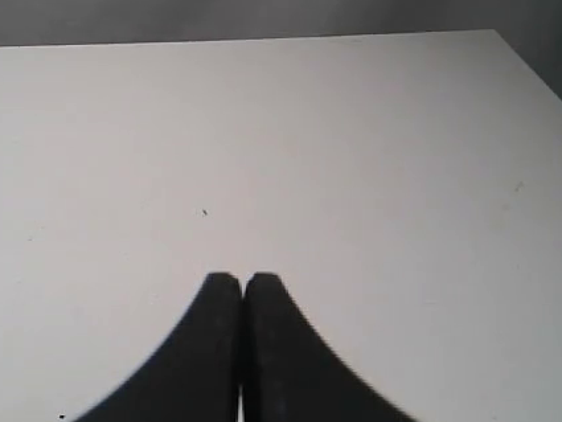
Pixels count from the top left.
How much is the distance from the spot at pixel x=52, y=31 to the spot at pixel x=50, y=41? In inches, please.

0.6

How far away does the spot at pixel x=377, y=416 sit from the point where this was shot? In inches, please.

2.9

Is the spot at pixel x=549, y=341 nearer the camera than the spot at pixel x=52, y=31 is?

yep

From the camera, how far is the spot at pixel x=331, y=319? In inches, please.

14.2

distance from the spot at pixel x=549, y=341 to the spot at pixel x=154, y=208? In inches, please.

9.6

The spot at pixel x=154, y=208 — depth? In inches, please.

16.9

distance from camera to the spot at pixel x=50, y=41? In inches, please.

33.6

